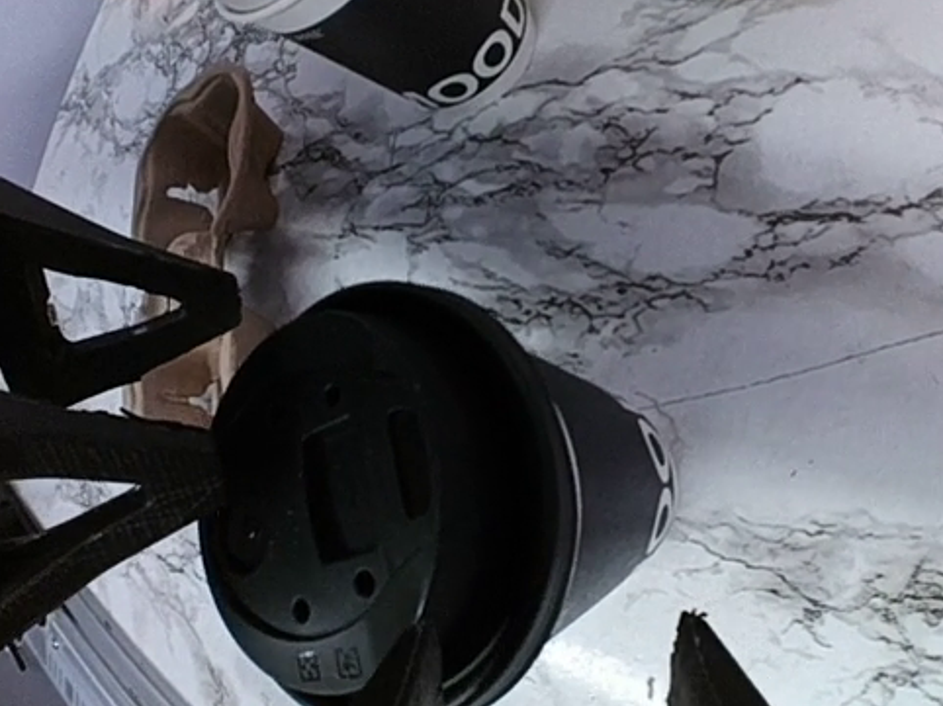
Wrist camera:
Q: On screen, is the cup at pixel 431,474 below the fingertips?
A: No.
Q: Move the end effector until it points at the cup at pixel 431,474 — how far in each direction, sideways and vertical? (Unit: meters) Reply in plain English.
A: In the plane at right angles to the fingers, the tool must move to align with the cup at pixel 431,474 by 0.019m left and 0.022m up.
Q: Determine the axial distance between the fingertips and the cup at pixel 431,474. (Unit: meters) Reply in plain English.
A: Only counting the approach direction, the cup at pixel 431,474 is forward of the fingertip plane by 0.017m.
